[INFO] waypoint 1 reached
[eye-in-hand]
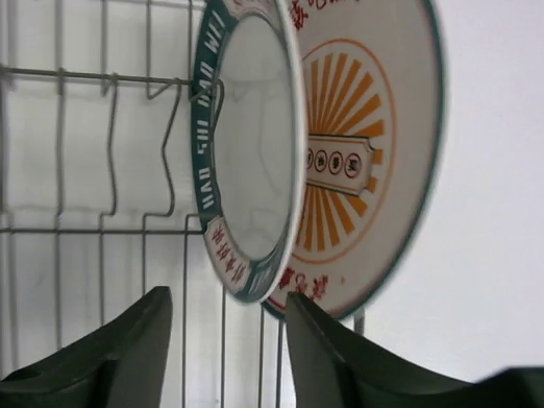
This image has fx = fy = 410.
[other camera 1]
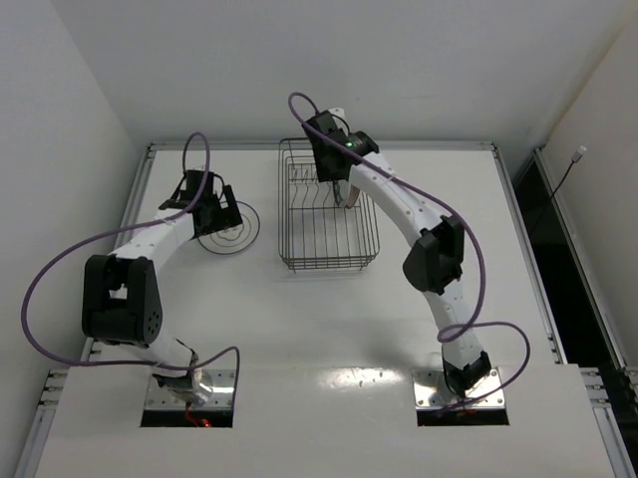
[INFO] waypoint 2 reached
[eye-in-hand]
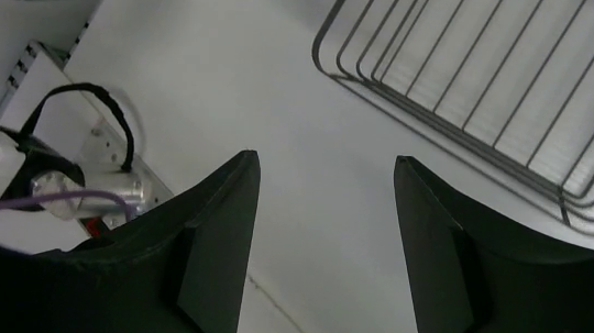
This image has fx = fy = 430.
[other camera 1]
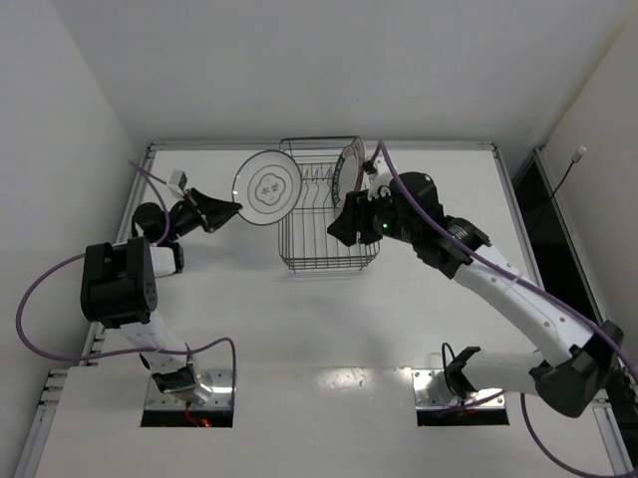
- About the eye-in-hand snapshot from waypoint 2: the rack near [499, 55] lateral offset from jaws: right 15.8 centimeters
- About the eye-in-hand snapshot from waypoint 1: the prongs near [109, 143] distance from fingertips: 20.5 centimeters
